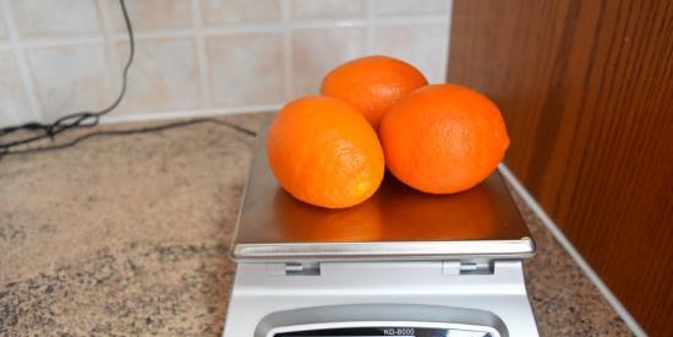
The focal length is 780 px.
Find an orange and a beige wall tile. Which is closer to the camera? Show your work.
Orange: pixel (443, 139), depth ≈ 56.0 cm
Beige wall tile: pixel (160, 76), depth ≈ 84.2 cm
Depths: 56.0 < 84.2
Closer to the camera: orange
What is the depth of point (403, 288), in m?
0.562
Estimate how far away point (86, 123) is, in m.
0.850
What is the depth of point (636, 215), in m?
0.573
